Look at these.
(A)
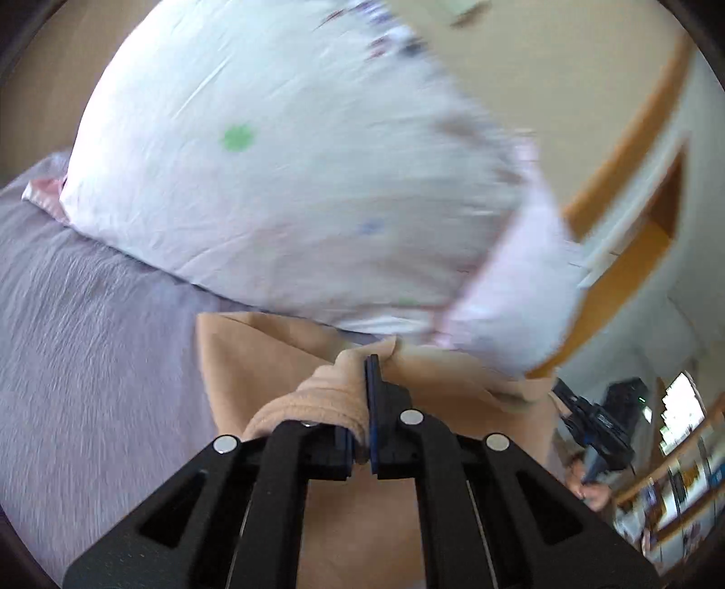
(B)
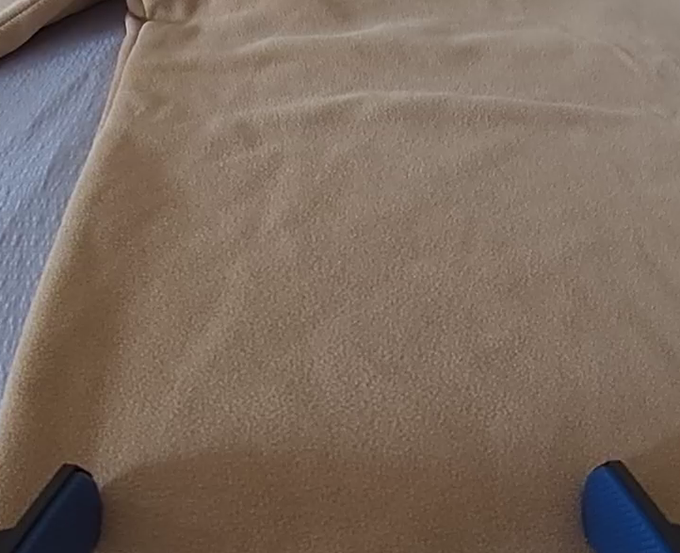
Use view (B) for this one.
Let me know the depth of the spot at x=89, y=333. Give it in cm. It's about 12.1 cm away.
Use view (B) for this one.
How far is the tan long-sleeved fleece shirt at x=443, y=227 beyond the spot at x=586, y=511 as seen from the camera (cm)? Around 4.6 cm deeper.
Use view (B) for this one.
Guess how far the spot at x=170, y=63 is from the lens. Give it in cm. The depth is 18.8 cm.
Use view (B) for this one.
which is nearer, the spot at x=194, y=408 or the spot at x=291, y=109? The spot at x=194, y=408, it seems.
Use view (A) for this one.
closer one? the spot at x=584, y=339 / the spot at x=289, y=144 The spot at x=289, y=144 is nearer the lens.
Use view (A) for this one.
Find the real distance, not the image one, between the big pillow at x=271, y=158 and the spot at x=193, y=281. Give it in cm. 12.7 cm
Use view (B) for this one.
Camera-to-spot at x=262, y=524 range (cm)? The spot at x=262, y=524 sits about 9.9 cm away.
